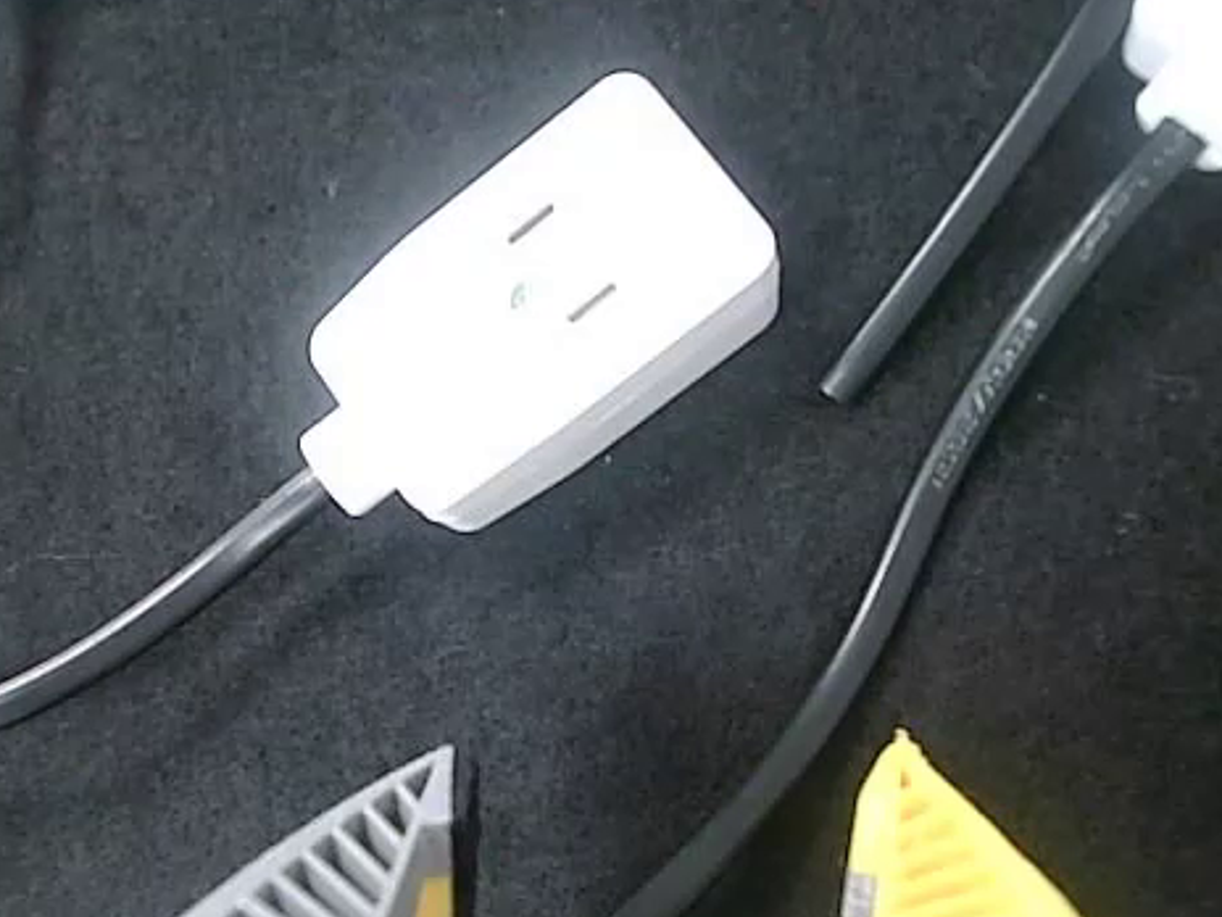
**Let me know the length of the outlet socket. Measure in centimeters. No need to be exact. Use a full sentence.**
A ruler laid along the outlet socket would read about 6cm.

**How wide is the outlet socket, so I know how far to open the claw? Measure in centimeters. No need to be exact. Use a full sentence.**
A grasp on the outlet socket requires a jaw opening of about 3cm.

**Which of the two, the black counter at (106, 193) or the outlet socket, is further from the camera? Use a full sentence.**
Looking at the black counter and the outlet socket, the one further back is the black counter.

